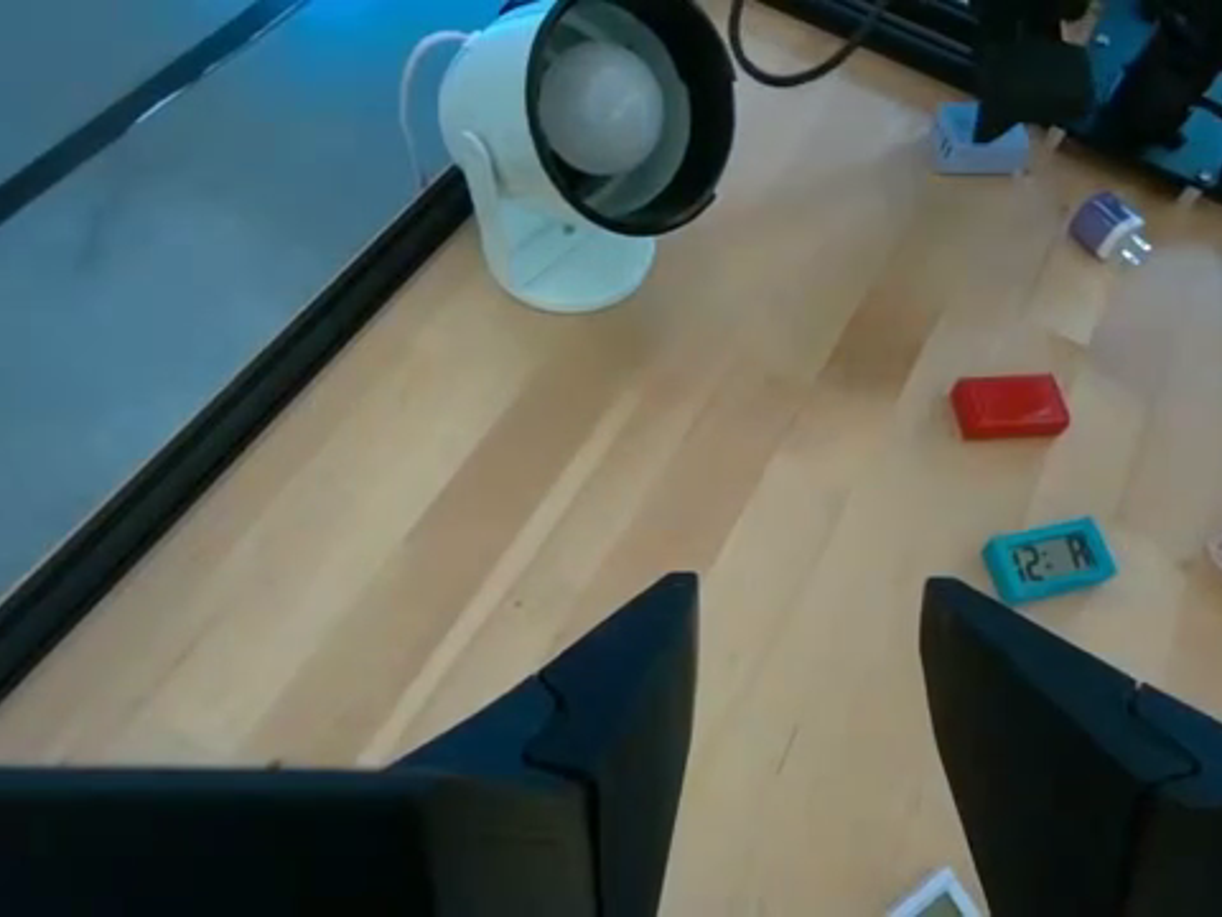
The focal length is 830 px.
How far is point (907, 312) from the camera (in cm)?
52.3
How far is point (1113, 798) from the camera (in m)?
0.061
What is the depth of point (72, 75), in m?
1.697
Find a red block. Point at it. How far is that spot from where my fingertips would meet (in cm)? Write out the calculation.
Where the fingertips would meet: at (806, 611), depth ≈ 11.0 cm
Red block: at (1009, 406), depth ≈ 47.9 cm
Ahead = object depth − fingertip depth = 47.9 − 11.0 = 36.9 cm
Right of the fingertips ≈ 15.2 cm
Down from the fingertips ≈ -5.5 cm
Straight-line distance = √(ahead² + right² + down²) = √(36.9² + 15.2² + (-5.5)²) = 40.3 cm
